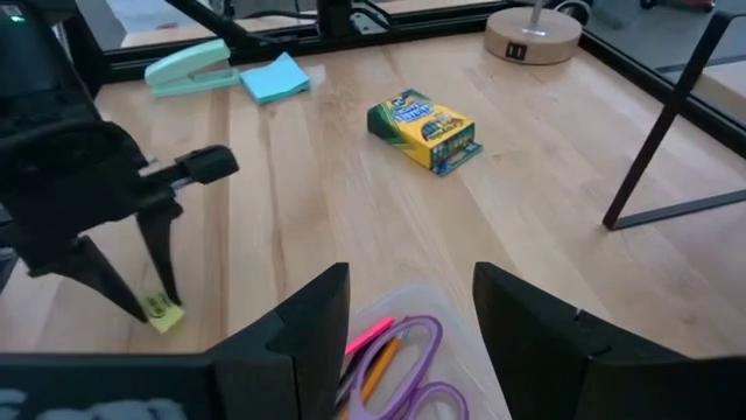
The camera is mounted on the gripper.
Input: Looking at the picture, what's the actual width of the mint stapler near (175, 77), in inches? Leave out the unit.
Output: 2
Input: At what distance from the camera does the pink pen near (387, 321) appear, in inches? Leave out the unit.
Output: 10
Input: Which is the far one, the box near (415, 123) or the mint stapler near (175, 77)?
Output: mint stapler
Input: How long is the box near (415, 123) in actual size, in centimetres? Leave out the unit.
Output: 12
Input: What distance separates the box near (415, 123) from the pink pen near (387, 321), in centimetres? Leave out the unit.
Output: 23
